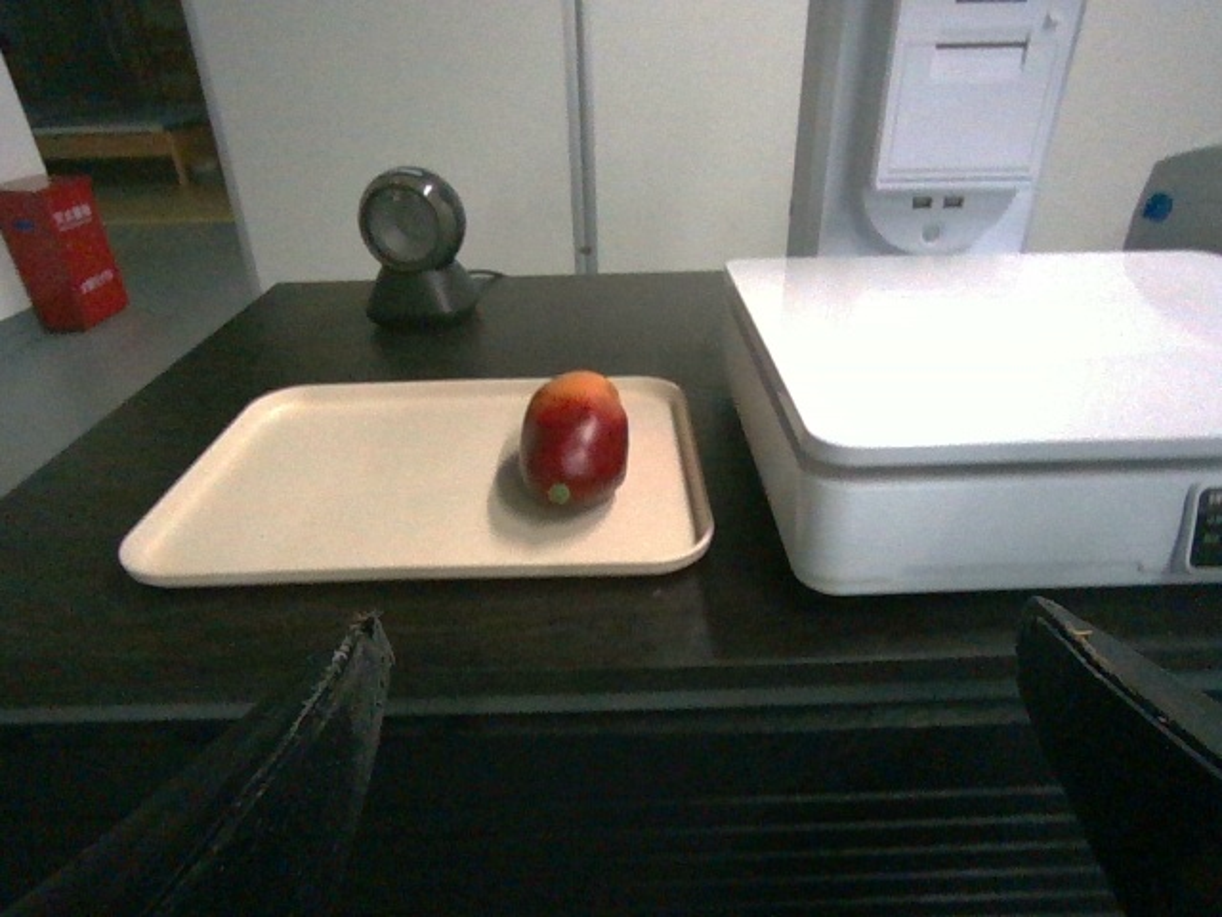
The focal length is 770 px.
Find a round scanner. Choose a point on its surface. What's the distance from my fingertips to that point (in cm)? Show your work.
Where the fingertips would meet: at (696, 649), depth ≈ 10.0 cm
Round scanner: at (417, 245), depth ≈ 67.8 cm
Forward = object depth - fingertip depth = 67.8 - 10.0 = 57.8 cm
Right of the fingertips ≈ -19.6 cm
Down from the fingertips ≈ -22.6 cm
Distance = √(forward² + right² + down²) = √(57.8² + (-19.6)² + (-22.6)²) = 65.1 cm
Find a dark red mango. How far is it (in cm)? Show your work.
Pixel: (575, 444)
Edges: (520, 440), (629, 440)
Span in pixels = 629 - 520 = 109 px
True span ≈ 5.9 cm
Distance from the camera = focal length × true span / span in pixels = 770 × 5.9 / 109 = 41.7 cm
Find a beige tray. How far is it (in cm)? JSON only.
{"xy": [327, 478], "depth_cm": 46.4}
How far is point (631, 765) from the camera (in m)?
0.343
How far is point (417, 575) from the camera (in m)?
0.375
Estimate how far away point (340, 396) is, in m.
0.559
